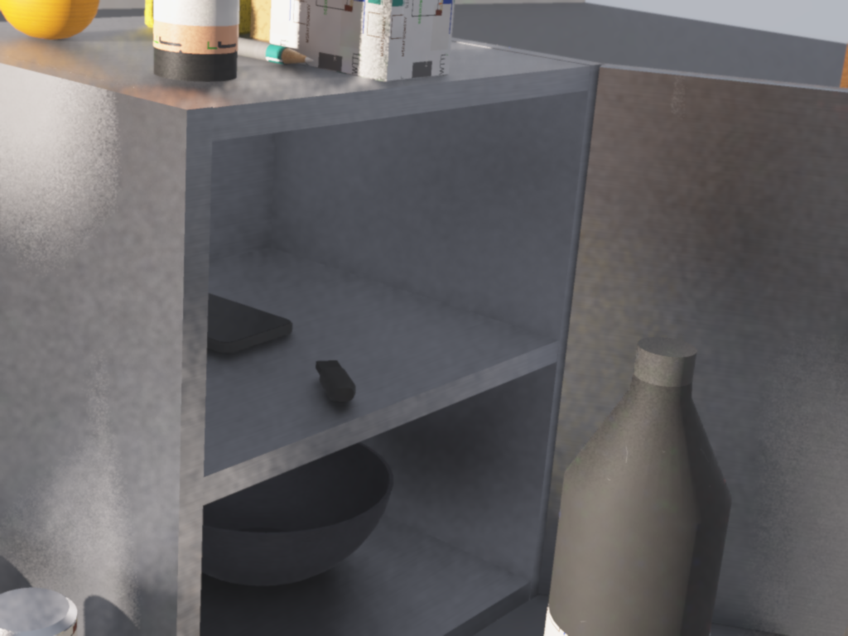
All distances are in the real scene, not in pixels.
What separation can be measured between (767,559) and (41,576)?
524 mm

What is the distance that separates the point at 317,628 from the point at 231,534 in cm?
9.4

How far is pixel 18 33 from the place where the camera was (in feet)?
2.758

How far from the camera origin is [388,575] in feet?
3.355

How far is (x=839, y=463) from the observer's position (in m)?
0.961

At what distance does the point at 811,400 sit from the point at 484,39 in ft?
12.254

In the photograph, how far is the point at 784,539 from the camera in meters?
0.987

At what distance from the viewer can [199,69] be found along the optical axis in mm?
715

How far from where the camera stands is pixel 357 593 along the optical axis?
3.259 ft

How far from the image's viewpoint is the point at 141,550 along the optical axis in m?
0.731

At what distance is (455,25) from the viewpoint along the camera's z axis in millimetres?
4898

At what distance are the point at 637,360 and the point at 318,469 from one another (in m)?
0.474

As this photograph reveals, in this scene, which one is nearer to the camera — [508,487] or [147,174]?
[147,174]

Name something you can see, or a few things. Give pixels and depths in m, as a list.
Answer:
- bottle (643, 513): 0.661 m
- pen (270, 52): 0.799 m

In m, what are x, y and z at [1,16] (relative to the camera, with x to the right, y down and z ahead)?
(-1.319, -0.942, 4.151)

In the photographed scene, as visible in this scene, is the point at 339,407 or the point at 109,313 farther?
the point at 339,407

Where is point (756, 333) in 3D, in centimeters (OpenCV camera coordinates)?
(23.6, 1.1, 94.4)

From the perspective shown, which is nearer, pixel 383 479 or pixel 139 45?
pixel 139 45
